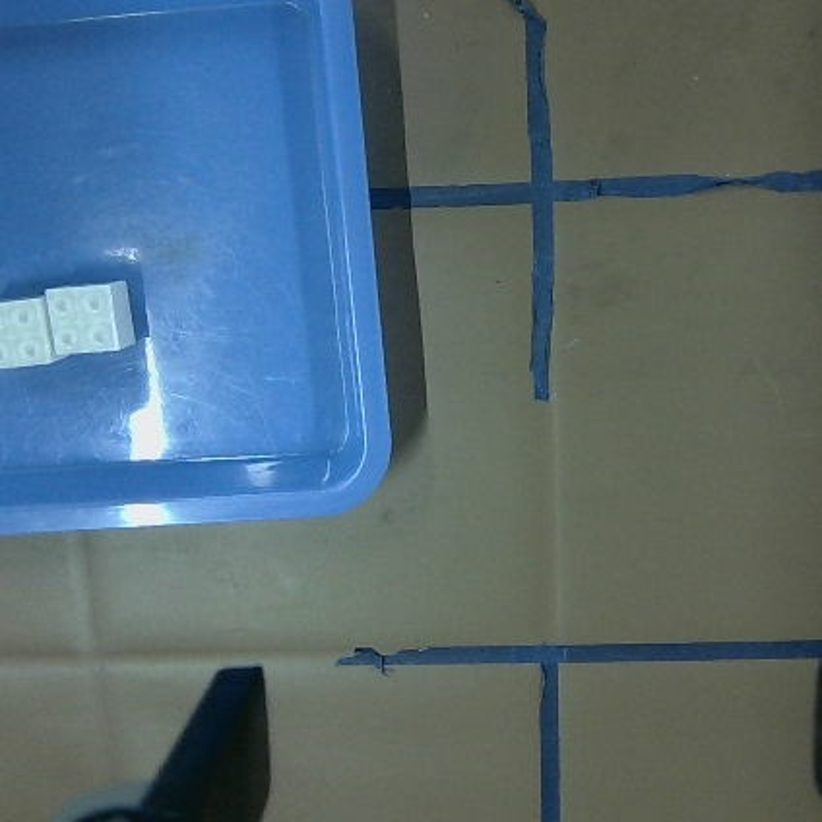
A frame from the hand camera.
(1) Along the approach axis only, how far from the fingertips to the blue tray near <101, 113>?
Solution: 28.5 cm ahead.
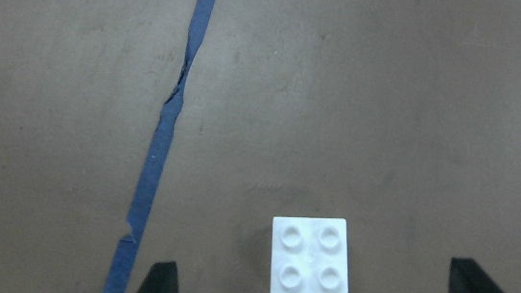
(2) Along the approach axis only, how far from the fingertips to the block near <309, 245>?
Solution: 2.7 cm ahead.
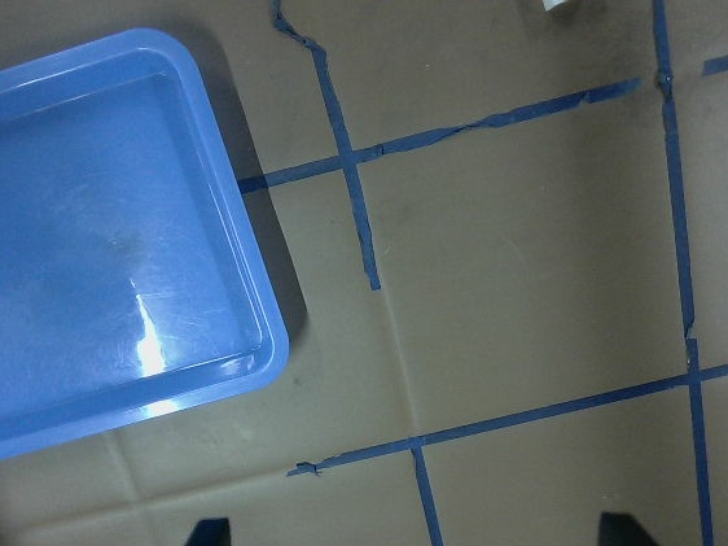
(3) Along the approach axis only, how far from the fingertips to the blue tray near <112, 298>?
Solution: 31.5 cm ahead.
